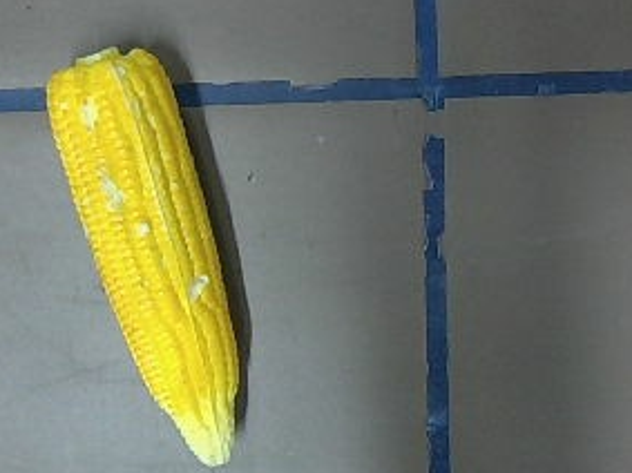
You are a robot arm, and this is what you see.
Input: Suppose the image were accidentally flipped top-to-bottom. On which side of centre would the corn then be, left or right?
(A) left
(B) right
Output: A
Input: Would the right arm have the shorter reach to the corn, if arms stood at the photo's left and right edges?
(A) yes
(B) no
Output: B
